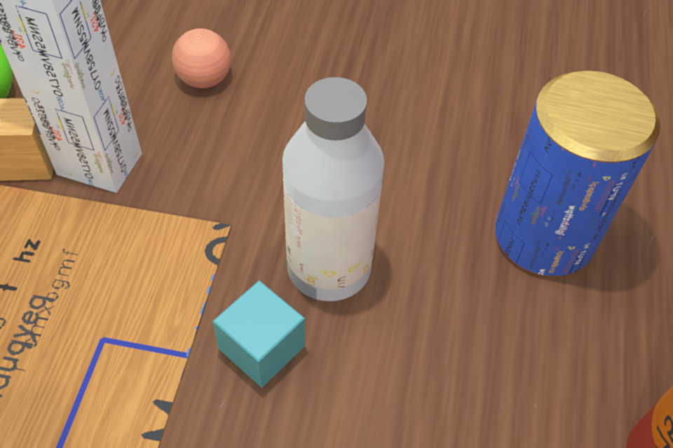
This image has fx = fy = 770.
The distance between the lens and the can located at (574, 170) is 40.9 centimetres.
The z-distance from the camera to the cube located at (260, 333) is 42.6 centimetres.
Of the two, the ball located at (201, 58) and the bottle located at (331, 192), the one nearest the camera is the bottle.
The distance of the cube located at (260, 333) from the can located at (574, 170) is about 19.0 centimetres.
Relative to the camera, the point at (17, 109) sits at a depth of 50.0 centimetres.
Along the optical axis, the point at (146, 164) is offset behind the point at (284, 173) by 13.0 centimetres.
